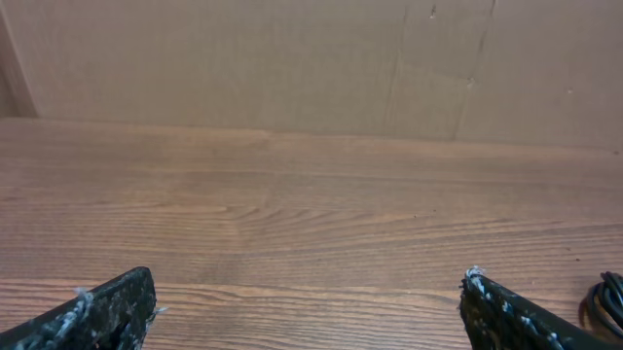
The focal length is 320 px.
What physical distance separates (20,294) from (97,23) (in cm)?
44.8

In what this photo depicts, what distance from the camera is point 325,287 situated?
301 millimetres

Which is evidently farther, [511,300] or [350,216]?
[350,216]

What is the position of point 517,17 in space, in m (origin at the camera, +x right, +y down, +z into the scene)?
(0.347, -0.269, 0.530)

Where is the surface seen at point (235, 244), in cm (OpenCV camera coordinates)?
(-8.4, 7.5, 34.3)

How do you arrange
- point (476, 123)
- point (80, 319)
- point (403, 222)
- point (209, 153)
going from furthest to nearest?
point (476, 123) > point (209, 153) > point (403, 222) > point (80, 319)

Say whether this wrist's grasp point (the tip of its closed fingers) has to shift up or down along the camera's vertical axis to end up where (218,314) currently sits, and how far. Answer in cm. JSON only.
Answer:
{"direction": "down", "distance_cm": 8.6}

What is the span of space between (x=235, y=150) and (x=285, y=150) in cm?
8.6

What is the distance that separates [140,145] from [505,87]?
664 millimetres

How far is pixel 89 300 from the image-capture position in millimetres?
70

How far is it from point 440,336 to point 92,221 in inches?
15.08

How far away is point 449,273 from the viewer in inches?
12.81

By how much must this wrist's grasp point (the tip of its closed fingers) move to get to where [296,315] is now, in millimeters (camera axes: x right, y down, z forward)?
(-13, 88, 178)

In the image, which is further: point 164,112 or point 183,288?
point 164,112

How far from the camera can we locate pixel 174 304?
0.28m

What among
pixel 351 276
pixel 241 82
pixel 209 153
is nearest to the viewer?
pixel 351 276

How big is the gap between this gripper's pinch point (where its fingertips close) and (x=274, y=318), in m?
0.20

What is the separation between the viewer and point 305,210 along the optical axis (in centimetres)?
40.4

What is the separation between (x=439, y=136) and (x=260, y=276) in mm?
477

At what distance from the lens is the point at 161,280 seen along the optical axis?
296 mm

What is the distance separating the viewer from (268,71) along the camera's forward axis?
56.5 cm

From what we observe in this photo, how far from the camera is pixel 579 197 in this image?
1.550 ft

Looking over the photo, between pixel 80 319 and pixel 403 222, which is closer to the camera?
pixel 80 319

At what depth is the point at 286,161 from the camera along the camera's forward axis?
0.51 metres

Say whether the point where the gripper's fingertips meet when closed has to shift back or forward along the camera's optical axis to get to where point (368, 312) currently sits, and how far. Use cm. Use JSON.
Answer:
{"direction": "forward", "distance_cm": 18.5}

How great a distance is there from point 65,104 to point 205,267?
50.4 centimetres

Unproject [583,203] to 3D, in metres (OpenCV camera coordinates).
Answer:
(0.396, 0.041, 0.457)
